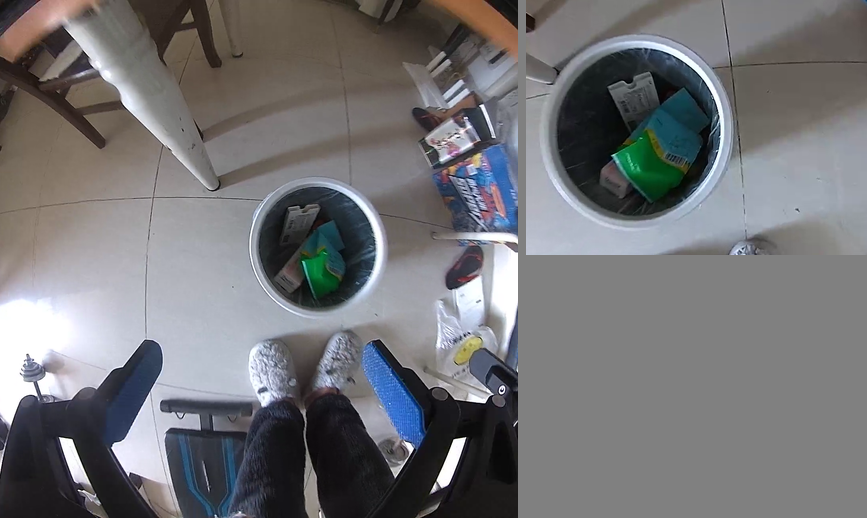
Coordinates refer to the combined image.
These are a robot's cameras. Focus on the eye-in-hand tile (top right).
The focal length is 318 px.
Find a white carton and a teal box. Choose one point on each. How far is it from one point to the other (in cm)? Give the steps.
White carton: pixel (634, 98), depth ~ 51.5 cm
Teal box: pixel (675, 129), depth ~ 46.6 cm
Offset in the image plane ~ 9.3 cm
Depth offset = 51.5 - 46.6 = 4.9 cm
Distance = sqrt(offset in the image plane**2 + depth offset**2) = sqrt(9.3**2 + 4.9**2) = 10.5 cm
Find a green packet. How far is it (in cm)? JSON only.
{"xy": [647, 168], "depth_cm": 41.3}
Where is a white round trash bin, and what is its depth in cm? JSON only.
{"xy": [549, 154], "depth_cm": 40.0}
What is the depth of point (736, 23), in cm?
62.6
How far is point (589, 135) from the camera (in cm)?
48.1
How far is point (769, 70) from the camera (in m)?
0.625
